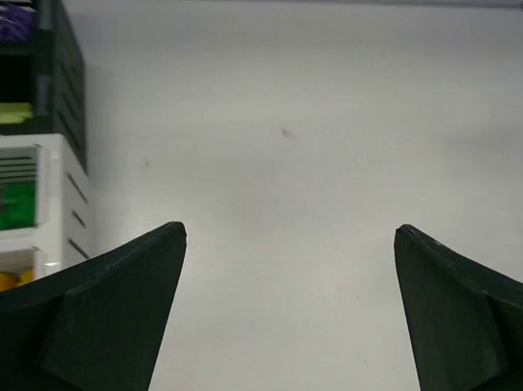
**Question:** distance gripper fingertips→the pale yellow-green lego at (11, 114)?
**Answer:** About 38.5 cm from the pale yellow-green lego at (11, 114).

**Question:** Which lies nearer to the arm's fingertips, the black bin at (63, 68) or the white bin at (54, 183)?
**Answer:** The closer one is the white bin.

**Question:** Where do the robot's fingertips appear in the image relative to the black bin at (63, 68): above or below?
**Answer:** In the image, the robot's fingertips are below the black bin at (63, 68).

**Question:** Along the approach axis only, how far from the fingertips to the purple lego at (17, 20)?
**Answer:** 29.7 cm from the fingertips.

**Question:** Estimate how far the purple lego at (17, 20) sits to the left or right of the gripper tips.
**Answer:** My estimate is 29.1 cm to the left.

